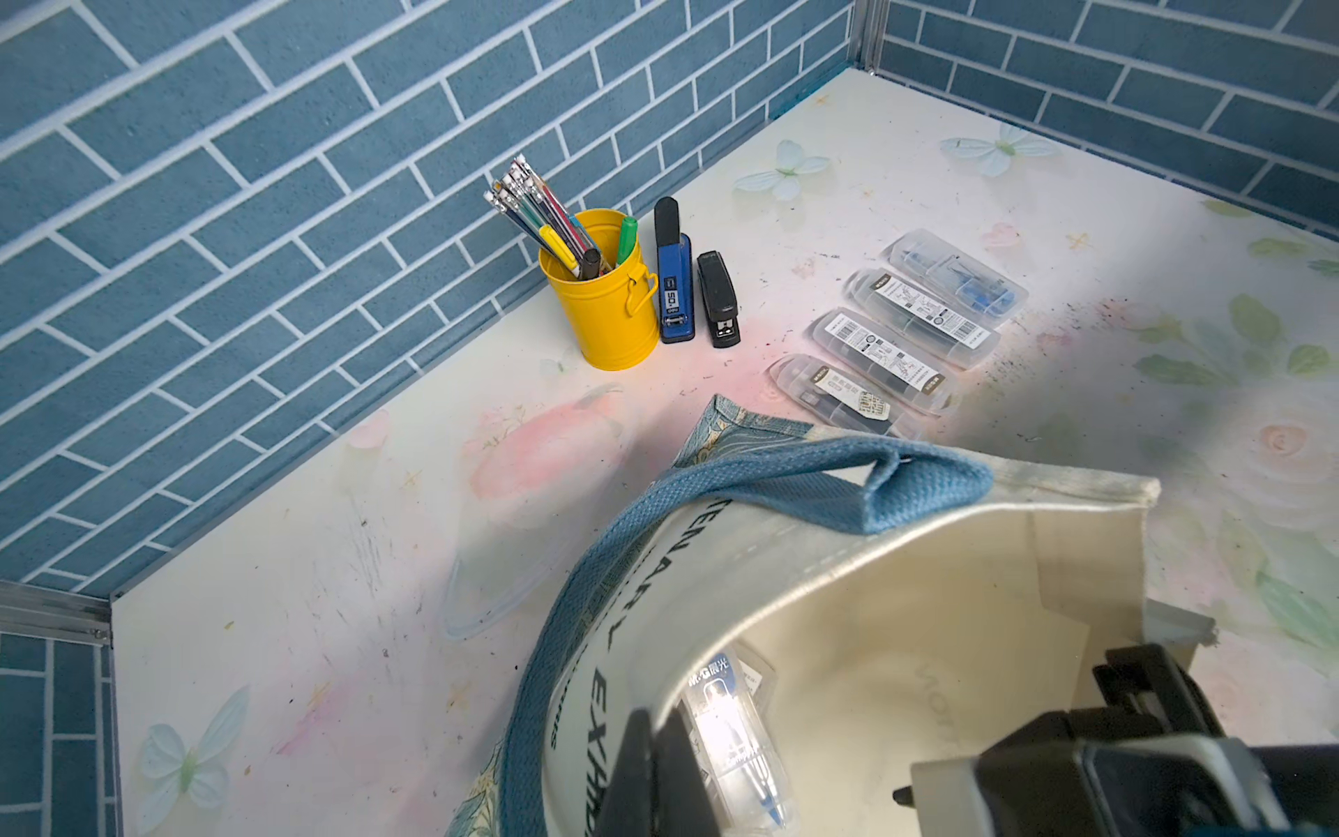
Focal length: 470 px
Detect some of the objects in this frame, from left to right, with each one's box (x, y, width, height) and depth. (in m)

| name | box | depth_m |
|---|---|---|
| yellow bucket | [540, 209, 119, 162] | 0.445 |
| blue stapler | [654, 197, 41, 146] | 0.502 |
| clear plastic case | [768, 354, 155, 85] | 0.425 |
| clear plastic case | [812, 308, 146, 106] | 0.447 |
| clear plastic case | [847, 269, 153, 99] | 0.446 |
| clear plastic case | [881, 229, 148, 100] | 0.481 |

